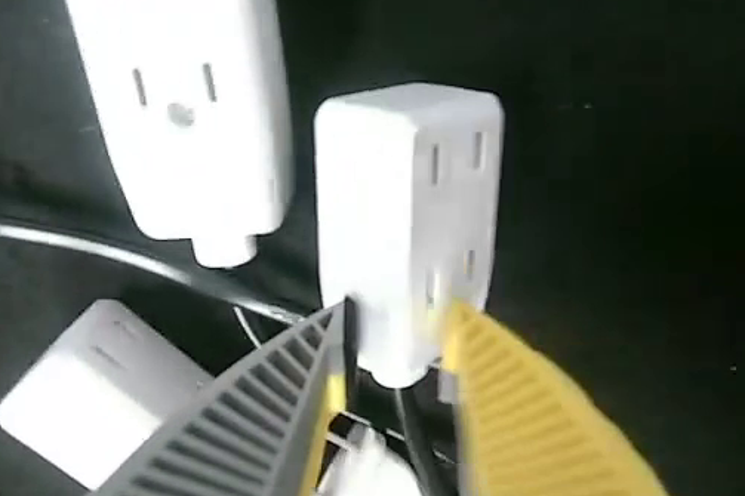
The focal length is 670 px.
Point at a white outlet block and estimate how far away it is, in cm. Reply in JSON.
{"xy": [408, 205], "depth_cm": 10.0}
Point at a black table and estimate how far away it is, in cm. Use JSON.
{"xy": [701, 94], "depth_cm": 11.8}
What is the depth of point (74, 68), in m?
0.124
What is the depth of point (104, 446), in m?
0.124
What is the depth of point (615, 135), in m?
0.121
